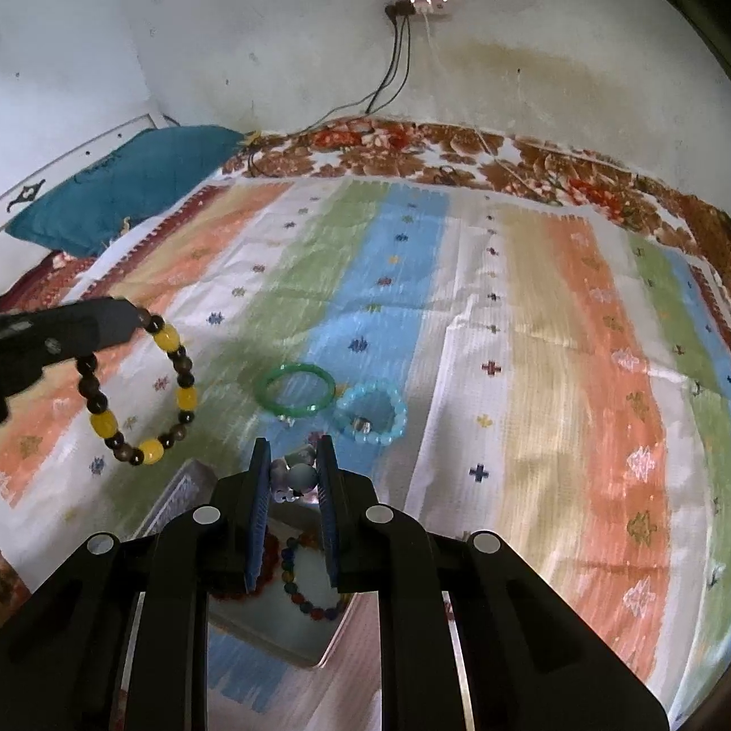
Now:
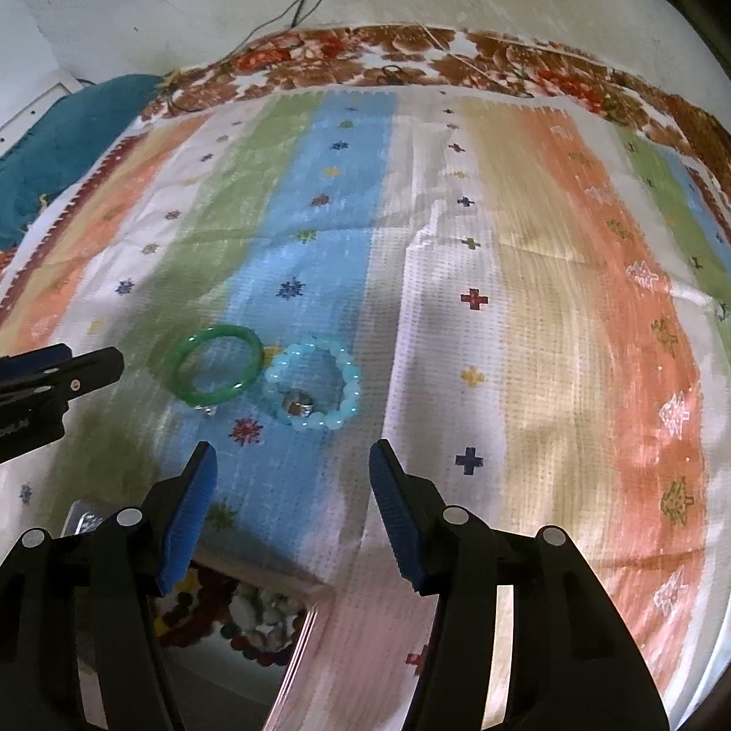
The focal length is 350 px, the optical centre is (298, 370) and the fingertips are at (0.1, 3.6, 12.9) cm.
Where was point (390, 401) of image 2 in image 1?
[427, 430]
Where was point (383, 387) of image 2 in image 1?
[423, 421]
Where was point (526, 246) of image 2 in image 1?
[534, 333]
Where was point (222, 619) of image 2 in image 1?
[285, 579]
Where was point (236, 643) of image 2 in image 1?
[295, 598]
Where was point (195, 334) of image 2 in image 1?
[279, 366]
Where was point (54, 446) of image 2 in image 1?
[137, 429]
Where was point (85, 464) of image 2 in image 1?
[170, 448]
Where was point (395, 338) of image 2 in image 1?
[433, 389]
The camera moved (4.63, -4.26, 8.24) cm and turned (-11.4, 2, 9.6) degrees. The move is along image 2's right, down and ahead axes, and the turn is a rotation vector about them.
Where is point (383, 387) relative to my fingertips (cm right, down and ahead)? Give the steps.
Same point in image 1: (423, 421)
Lens distortion: small
Without the rotation = (423, 421) rotated by (11.4, -2, -9.6) degrees = (410, 331)
Parallax in y = 331 - 387 = -56 px
Pixels from centre = 331 - 370 = -39 px
Depth = (focal length * move down - pixels from centre * move ahead) / parallax = (350 * (-4.26) - (-39) * 8.24) / (-56) = (-1491 - (-321.36)) / (-56) = -1169.64 / (-56) = 20.9 cm
Right of the camera = (x - centre x) * depth / focal length = (383 - 298) * 20.9 / 350 = 5.1 cm
Down from the camera = (y - centre y) * depth / focal length = (387 - 370) * 20.9 / 350 = 1.0 cm
Offset = (right, down, depth) - fingertips = (5.1, 1.0, 20.9) - (0.1, 3.6, 12.9) = (5.0, -2.6, 8.0) cm
Is that point where the fingertips would close? no
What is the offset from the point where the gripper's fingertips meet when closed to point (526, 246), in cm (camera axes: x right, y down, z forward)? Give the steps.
Same point in image 1: (534, 333)
Lens distortion: too large to triangulate
Estimated depth ~ 23.5 cm
Right of the camera ~ 19.2 cm
Down from the camera ~ -10.5 cm
Offset = (right, down, depth) - fingertips = (19.2, -10.5, 23.5) - (0.1, 3.6, 12.9) = (19.1, -14.1, 10.6) cm
Is that point where the fingertips would close? no
